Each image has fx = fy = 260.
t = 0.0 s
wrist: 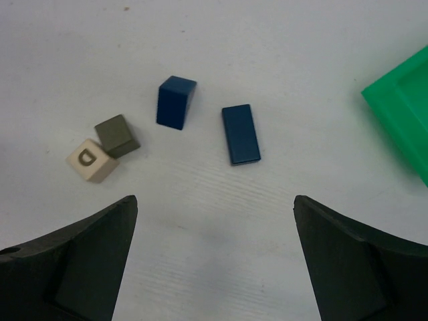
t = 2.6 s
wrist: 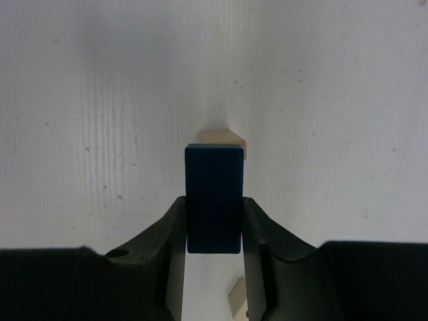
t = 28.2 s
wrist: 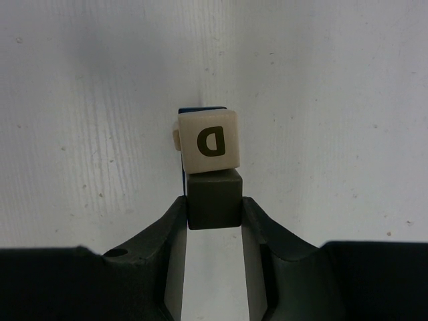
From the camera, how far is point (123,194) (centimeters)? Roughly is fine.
24

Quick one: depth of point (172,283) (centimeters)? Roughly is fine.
8

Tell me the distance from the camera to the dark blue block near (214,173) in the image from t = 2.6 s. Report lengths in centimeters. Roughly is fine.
13

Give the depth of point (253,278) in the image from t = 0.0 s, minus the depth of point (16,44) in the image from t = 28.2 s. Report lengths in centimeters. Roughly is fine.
5

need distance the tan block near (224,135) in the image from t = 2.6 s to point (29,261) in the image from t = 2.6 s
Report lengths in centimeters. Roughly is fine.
19

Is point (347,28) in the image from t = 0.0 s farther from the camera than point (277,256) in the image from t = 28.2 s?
yes

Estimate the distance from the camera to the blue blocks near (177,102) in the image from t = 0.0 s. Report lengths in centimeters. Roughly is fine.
26

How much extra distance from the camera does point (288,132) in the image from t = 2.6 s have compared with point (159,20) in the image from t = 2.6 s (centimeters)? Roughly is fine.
4

